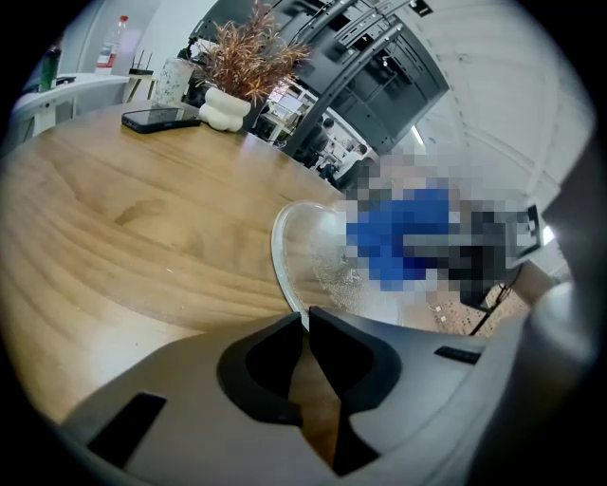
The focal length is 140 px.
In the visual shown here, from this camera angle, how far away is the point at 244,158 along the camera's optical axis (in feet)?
0.756

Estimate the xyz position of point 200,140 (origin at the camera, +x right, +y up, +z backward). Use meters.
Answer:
(-0.174, 0.171, -0.178)

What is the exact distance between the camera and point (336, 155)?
2.582 m

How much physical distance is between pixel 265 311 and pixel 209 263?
0.184 feet

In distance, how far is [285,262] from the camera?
0.138 m

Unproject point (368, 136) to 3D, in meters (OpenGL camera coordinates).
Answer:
(0.306, 0.512, -0.559)

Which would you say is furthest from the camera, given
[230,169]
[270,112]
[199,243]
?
[270,112]

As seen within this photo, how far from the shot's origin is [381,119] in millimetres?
512

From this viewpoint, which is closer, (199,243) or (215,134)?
(199,243)

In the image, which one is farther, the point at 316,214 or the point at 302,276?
the point at 316,214

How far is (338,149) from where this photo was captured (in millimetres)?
2545

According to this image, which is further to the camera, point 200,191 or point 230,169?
point 230,169

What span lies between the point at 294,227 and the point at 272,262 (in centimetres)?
6.4

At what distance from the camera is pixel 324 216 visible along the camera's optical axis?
24.7 centimetres

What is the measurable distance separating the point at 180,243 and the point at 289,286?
95 millimetres

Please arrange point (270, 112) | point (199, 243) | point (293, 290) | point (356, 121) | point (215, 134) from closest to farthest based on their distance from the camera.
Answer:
point (199, 243) < point (293, 290) < point (215, 134) < point (356, 121) < point (270, 112)

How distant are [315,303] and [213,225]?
120 millimetres

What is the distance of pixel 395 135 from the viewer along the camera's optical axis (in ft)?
1.880

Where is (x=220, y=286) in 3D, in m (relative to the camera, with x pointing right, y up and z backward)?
(-0.060, -0.031, -0.091)

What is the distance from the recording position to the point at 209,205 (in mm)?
125

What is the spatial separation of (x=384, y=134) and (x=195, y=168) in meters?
0.817

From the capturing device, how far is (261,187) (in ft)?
0.668

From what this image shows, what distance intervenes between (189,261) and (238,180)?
0.136 m
